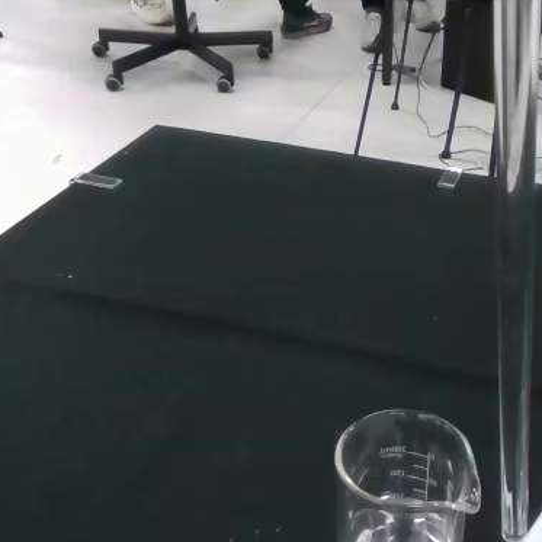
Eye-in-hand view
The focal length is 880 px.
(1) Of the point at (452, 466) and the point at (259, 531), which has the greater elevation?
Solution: the point at (452, 466)
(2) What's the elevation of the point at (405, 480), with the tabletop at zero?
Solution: 2.1 inches
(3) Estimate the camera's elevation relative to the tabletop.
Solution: 15.8 inches
